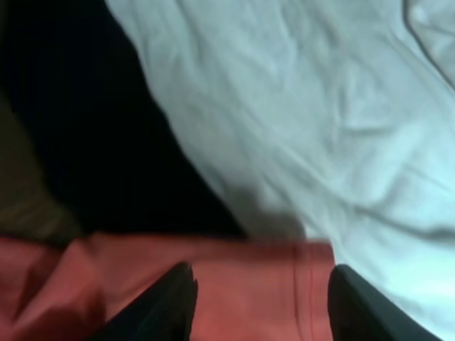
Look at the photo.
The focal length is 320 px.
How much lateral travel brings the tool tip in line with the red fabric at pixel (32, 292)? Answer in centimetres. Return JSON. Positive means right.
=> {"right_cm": -13.1}
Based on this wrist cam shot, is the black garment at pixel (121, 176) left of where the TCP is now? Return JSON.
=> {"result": true}
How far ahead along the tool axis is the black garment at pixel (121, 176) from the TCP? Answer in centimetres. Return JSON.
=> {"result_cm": 6.8}
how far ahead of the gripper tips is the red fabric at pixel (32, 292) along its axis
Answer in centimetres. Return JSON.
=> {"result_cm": 6.2}
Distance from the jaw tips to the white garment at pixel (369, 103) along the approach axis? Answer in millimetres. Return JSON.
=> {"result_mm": 58}
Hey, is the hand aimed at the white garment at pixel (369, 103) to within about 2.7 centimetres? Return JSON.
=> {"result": false}
